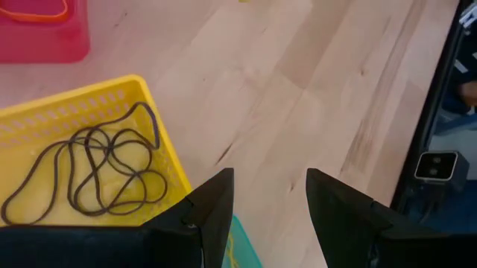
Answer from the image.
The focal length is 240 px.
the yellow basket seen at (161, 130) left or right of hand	left
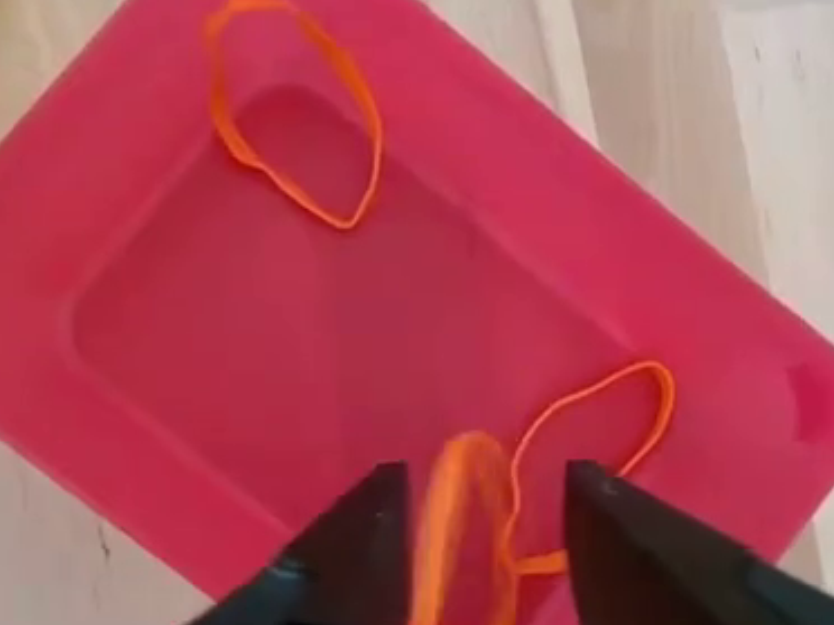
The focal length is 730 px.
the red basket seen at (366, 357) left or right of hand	left
